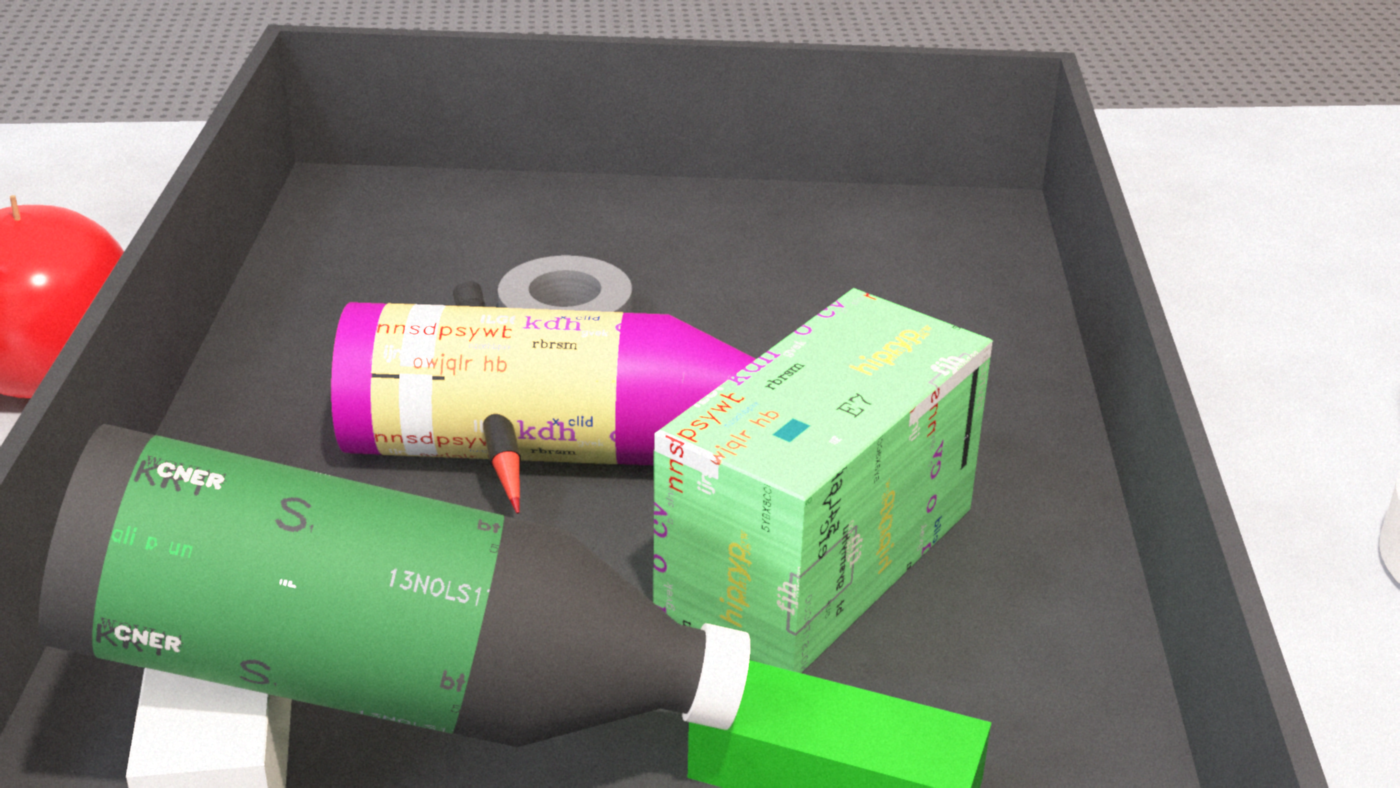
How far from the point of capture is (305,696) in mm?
514

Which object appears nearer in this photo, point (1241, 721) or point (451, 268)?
point (1241, 721)

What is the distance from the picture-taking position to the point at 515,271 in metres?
0.793

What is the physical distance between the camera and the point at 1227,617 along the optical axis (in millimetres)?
543

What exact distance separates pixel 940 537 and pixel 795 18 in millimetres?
2407

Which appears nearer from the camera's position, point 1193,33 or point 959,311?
point 959,311

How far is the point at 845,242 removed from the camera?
0.862 m

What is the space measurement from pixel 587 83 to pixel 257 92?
16.1cm

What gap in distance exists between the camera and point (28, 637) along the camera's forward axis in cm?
59.4

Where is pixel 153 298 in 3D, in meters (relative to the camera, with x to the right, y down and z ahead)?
(-0.217, -0.038, 0.707)

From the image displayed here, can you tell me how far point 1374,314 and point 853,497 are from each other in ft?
1.164

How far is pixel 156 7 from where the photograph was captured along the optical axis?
295.9 cm

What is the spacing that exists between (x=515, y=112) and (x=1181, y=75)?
2124 millimetres

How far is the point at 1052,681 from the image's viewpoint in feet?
1.988

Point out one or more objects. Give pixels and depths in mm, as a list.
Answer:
- bottle [362,599]: 499 mm

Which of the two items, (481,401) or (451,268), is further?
(451,268)

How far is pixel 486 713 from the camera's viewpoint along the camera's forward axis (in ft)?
1.677

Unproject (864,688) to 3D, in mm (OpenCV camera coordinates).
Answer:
(55, 99, 601)
